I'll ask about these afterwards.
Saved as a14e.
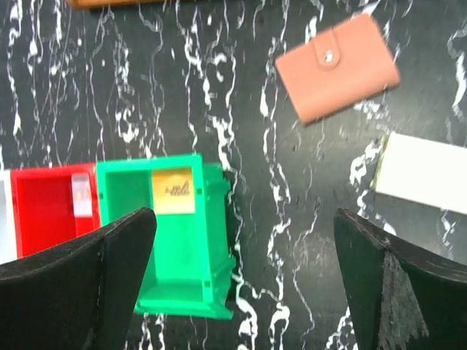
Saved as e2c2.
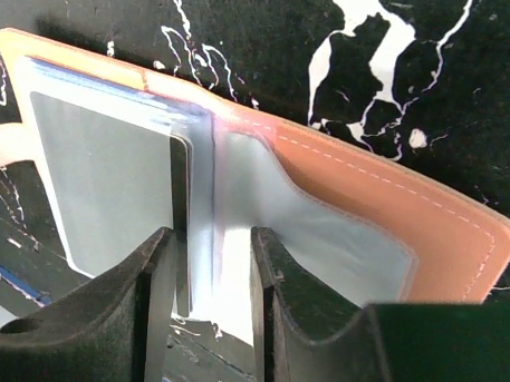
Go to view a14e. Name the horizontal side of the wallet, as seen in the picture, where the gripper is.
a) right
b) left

b)

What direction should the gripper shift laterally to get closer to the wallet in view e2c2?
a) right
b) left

b)

